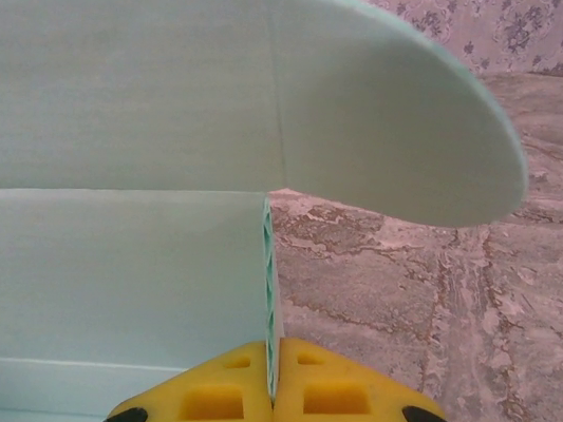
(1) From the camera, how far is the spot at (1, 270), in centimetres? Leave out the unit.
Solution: 11.2
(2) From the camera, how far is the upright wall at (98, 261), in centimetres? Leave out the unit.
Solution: 10.5
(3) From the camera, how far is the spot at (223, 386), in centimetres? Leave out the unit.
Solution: 7.1
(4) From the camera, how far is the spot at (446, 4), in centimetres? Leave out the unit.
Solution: 43.8
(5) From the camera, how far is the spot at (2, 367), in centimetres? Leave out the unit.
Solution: 15.1
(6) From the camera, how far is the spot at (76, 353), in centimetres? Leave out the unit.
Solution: 14.0
